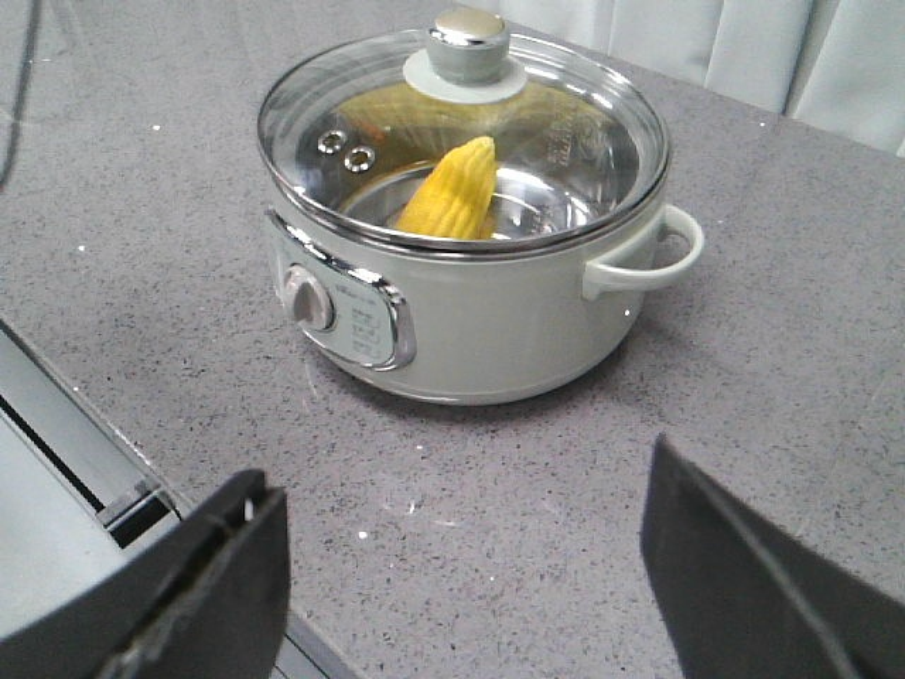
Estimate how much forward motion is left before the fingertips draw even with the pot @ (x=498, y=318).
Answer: Something like 0.241 m.
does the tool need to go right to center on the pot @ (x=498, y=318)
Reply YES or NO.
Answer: YES
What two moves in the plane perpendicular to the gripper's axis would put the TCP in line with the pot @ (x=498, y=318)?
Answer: Shift 0.021 m right and 0.054 m down.
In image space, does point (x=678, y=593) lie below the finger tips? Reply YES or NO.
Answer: YES.
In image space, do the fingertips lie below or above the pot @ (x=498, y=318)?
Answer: In the camera image, the fingertips are below the pot @ (x=498, y=318).
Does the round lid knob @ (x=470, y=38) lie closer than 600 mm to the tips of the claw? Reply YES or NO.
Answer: YES
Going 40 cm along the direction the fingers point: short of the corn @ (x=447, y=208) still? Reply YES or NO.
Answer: NO
